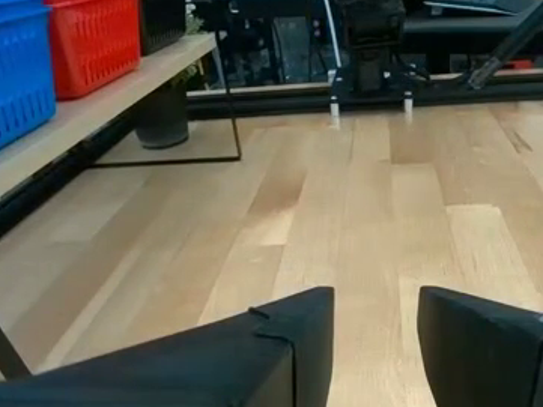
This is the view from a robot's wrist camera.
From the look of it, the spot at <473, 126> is 647 mm from the camera.
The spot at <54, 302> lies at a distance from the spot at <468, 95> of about 614 mm.
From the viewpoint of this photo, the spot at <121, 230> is 503 mm away.
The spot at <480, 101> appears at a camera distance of 721 mm.
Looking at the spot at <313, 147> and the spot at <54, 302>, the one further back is the spot at <313, 147>.
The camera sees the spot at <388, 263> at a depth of 399 mm.
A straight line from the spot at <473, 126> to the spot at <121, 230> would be 469 mm long.
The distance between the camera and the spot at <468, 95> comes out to 715 mm.
